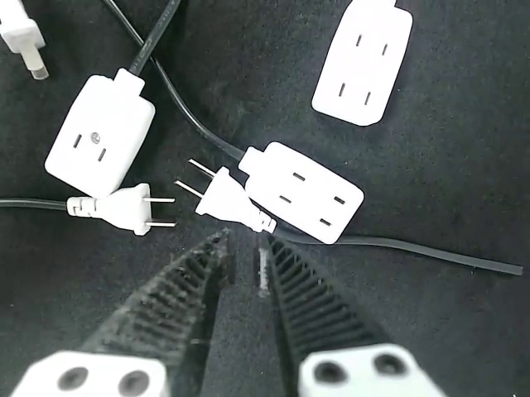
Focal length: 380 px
Operator: Before the grasp: does the three-way outlet at pixel x=307, y=192 fit within a 20 millimetres grip aperture? (Y/N)
Robot: N
Operator: Estimate how far from the lens the spare outlet at pixel x=363, y=61 is.
Robot: Looks like 160 millimetres.
Operator: What's the span of the three-way outlet at pixel x=307, y=192 along its longest direction?
Robot: I'd guess 56 millimetres.
